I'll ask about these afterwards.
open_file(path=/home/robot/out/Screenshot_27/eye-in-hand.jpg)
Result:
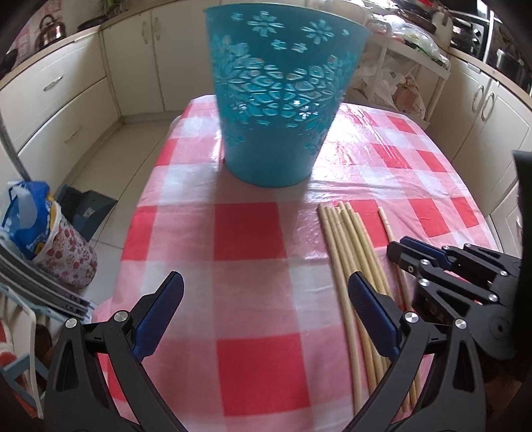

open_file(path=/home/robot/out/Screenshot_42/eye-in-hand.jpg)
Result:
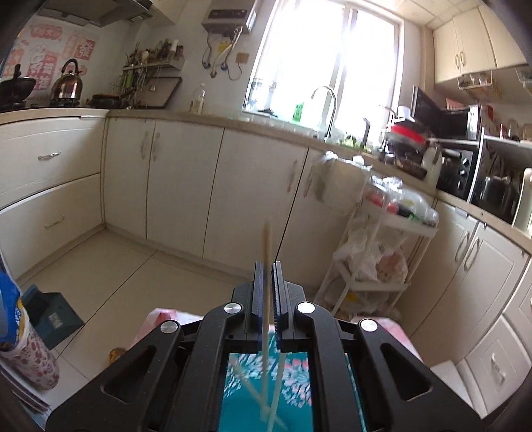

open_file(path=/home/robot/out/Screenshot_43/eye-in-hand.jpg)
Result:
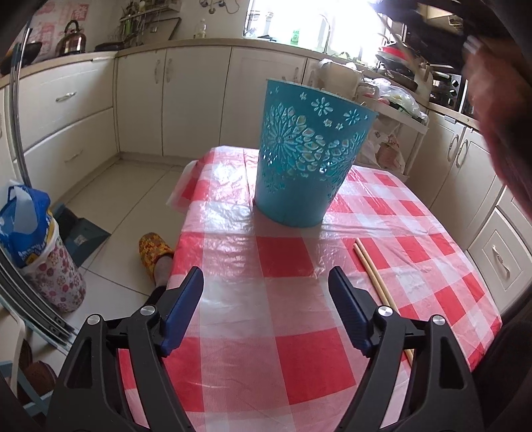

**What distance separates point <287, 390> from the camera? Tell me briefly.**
10.2 centimeters, roughly.

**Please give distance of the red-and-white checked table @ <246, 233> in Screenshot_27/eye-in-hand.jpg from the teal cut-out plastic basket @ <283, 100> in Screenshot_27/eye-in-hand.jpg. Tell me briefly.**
Around 10.6 centimeters.

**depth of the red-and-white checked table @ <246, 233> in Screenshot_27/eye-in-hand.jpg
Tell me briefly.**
I'd say 16.7 centimeters.

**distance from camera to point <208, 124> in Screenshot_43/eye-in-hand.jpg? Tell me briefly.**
It's roughly 103.0 centimeters from the lens.

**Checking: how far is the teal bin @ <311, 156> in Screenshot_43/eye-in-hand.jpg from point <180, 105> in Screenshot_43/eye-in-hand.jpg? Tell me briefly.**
That's roughly 108.2 centimeters.

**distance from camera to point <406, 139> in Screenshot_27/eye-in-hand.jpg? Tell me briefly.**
Depth: 30.2 centimeters.

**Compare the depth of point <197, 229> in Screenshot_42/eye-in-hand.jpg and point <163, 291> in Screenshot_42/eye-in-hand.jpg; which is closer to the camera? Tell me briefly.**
The nearer one is point <163, 291> in Screenshot_42/eye-in-hand.jpg.

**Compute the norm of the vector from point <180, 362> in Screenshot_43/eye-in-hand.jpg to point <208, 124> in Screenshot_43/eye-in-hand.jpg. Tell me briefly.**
Roughly 113.7 centimeters.

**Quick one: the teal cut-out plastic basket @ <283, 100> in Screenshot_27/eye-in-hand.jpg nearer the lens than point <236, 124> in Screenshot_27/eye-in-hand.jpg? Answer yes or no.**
yes

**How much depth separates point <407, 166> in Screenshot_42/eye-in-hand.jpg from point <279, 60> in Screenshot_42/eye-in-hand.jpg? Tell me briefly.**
Around 38.6 centimeters, I think.

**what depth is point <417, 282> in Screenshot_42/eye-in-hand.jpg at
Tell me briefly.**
Around 81.9 centimeters.

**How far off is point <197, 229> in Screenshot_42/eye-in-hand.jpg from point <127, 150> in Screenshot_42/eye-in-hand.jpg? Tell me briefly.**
It comes to 59.7 centimeters.

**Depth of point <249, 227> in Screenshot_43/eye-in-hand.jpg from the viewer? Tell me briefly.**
About 23.6 centimeters.

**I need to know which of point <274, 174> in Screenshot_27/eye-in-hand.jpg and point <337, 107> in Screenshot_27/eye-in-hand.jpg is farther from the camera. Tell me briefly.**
I'd go with point <274, 174> in Screenshot_27/eye-in-hand.jpg.

